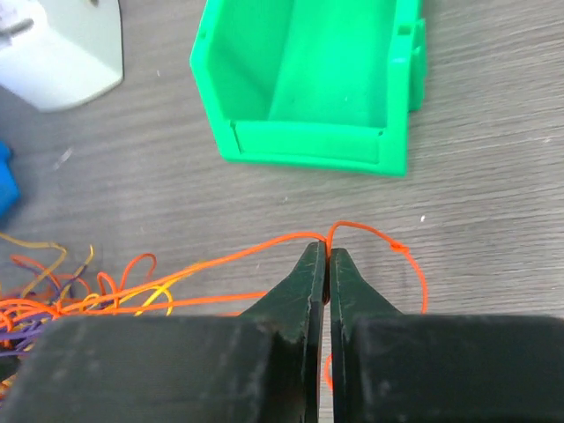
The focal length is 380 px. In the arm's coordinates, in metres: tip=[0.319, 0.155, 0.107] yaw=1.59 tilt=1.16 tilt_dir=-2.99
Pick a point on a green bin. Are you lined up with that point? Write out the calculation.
Green bin: pixel (308, 66)
Going straight down, the gripper lands at: (374, 278)
Offset right in the image ~ -0.044 m
Offset up in the image ~ 0.154 m
Image right, in the arm's axes = (cos(yaw), sin(yaw)) = (cos(1.59), sin(1.59)) = (-0.019, 1.000)
Image up, in the arm's axes = (-sin(yaw), cos(yaw)) = (-1.000, -0.019)
Move = offset right * image right + offset up * image up = -0.044 * (-0.019, 1.000) + 0.154 * (-1.000, -0.019) = (-0.153, -0.047) m
New position = tip + move = (0.319, 0.155) + (-0.153, -0.047) = (0.166, 0.108) m
Length of the move = sqrt((-0.153)**2 + (-0.047)**2) = 0.160 m
Lined up (within 0.02 m)? 0.160 >= 0.02, so no
